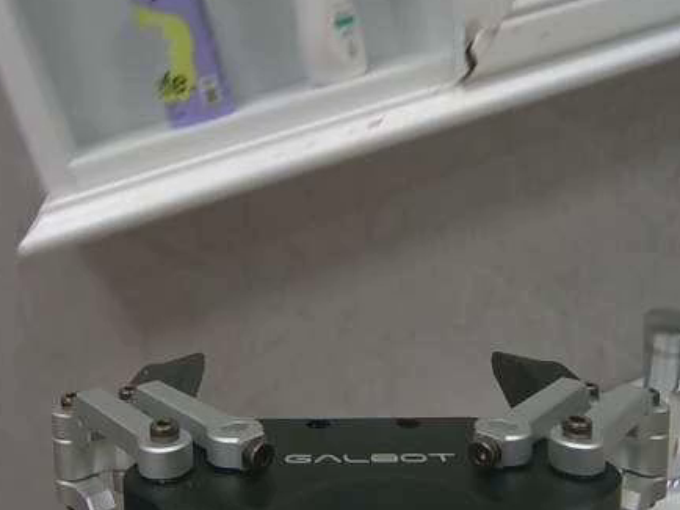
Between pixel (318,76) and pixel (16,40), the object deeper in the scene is pixel (318,76).
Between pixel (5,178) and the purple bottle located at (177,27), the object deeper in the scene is pixel (5,178).
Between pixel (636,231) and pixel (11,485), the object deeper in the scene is pixel (636,231).
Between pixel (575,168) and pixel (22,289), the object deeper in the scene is pixel (575,168).
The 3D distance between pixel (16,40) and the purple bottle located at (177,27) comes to 91 mm.
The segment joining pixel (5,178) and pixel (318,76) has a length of 242 mm.
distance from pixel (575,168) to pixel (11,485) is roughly 573 mm
